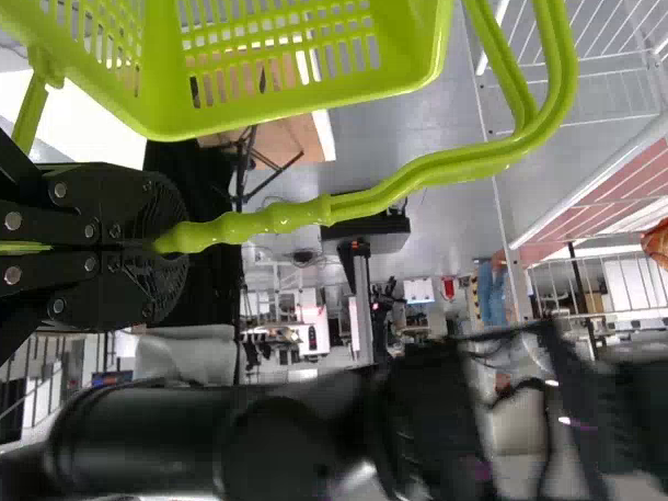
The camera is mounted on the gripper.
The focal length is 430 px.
[INFO] far object pixel (388, 73) vs pixel (260, 436): pixel (388, 73)
[INFO] pixel (381, 80) vs pixel (242, 443) depth delta (cm): 13.6
[INFO] est. distance the light green slotted plastic basket seen at (297, 95) to pixel (388, 73) (cm): 8.3
